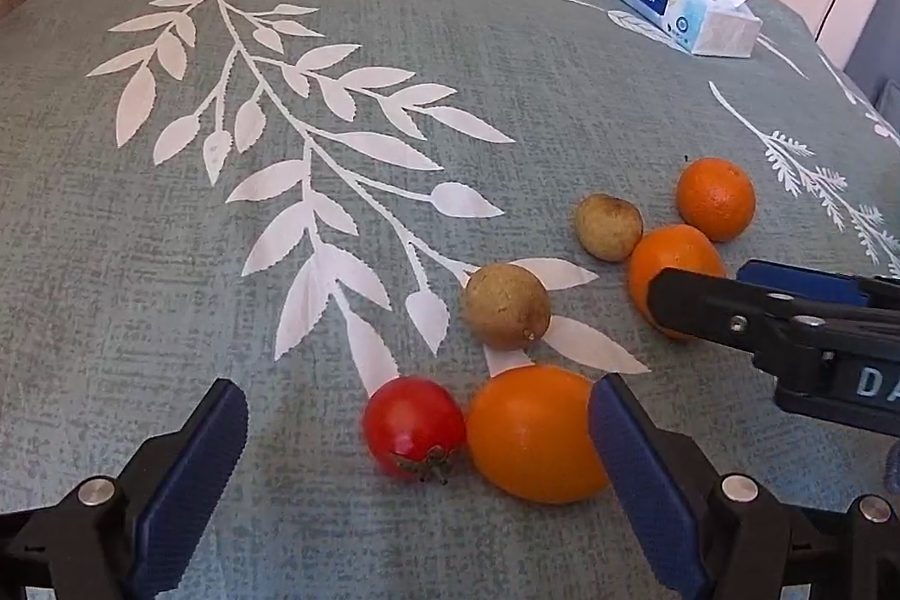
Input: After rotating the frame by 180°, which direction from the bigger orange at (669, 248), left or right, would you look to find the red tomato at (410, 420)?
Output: right
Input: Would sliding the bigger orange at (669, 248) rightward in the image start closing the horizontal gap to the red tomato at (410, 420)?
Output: no
